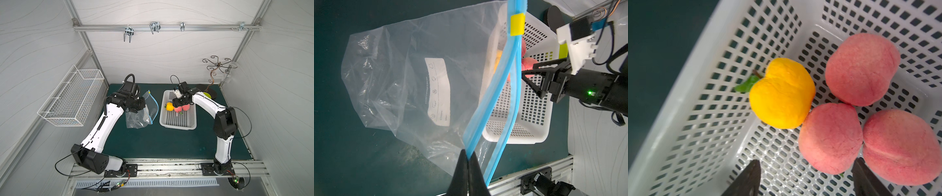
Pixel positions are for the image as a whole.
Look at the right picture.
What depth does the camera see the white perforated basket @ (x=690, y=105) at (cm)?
about 13.2 centimetres
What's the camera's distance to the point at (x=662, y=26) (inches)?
about 10.3 inches
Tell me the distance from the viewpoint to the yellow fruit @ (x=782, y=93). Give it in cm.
about 13.7 centimetres
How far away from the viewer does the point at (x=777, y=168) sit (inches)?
about 8.6 inches
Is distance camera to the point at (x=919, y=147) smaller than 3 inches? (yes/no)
no
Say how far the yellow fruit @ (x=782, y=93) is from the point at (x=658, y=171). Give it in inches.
about 5.1 inches
